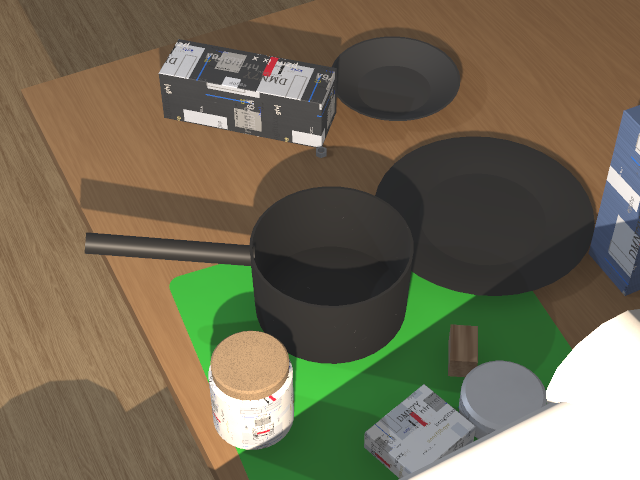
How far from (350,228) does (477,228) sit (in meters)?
0.153

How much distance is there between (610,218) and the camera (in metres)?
1.311

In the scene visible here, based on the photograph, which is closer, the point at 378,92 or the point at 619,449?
the point at 619,449

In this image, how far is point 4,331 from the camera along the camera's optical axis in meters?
2.136

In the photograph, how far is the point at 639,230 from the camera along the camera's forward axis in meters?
1.266

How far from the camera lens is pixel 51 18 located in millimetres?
2735

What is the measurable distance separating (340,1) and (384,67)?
15.8 cm

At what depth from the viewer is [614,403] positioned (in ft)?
2.527

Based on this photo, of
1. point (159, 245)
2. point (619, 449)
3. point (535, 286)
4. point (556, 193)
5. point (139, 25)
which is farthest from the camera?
point (139, 25)

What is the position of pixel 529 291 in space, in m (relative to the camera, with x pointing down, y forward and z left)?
(0.056, 1.322, -0.227)

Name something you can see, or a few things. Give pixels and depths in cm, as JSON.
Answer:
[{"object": "plate", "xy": [489, 215], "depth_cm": 141.4}, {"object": "block", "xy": [462, 350], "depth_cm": 125.0}]

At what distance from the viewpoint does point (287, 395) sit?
116.6 cm

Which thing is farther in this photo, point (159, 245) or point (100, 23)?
point (100, 23)

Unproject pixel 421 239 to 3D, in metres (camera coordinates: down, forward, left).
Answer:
(-0.001, 1.384, -0.115)

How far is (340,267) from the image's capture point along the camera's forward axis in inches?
53.52

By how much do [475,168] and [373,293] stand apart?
23.2cm

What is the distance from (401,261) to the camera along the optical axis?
1.317m

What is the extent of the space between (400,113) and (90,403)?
81.9cm
